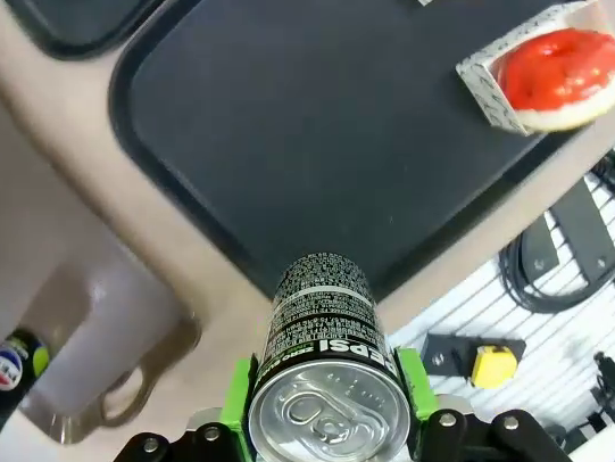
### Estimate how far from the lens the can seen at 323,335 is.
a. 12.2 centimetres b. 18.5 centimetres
a

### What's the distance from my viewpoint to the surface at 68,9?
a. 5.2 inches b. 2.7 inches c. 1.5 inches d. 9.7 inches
d

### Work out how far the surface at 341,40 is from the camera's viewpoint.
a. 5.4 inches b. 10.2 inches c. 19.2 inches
b

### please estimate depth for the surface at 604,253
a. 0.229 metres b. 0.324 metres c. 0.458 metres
c

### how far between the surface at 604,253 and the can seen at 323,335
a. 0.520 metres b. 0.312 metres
a

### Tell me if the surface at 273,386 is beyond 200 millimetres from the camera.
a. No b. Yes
a

